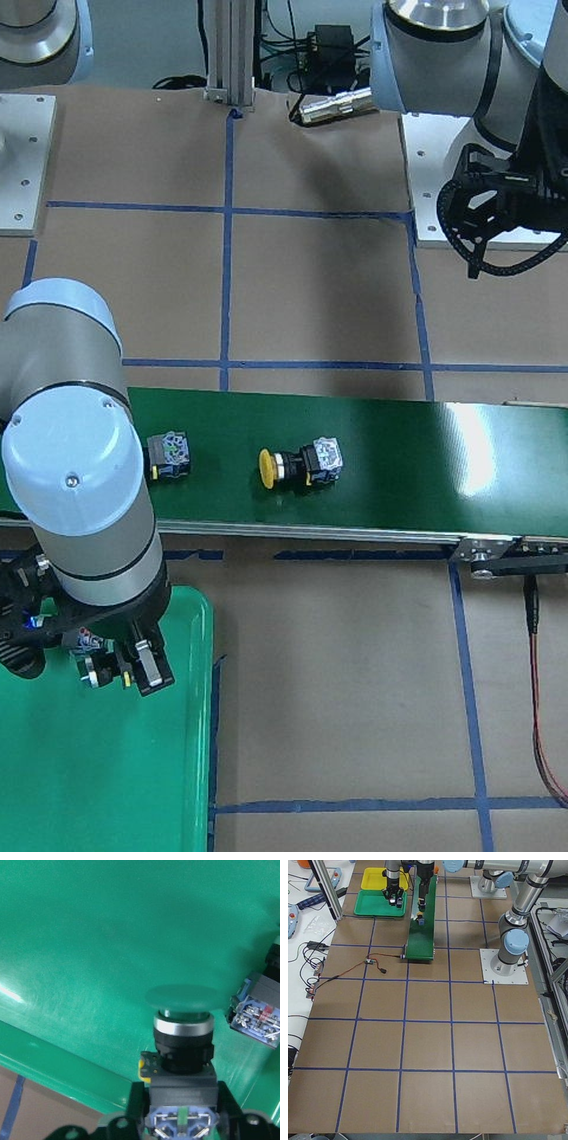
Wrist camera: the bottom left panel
L/R offset from the gripper to the green tray seen at x=75, y=941 (meters; use signs: + is right):
-0.076
fingertip-to-held green button seen at x=181, y=1026 distance (meters):
0.052
fingertip approach offset of the green tray seen at x=75, y=941 (meters):
0.061
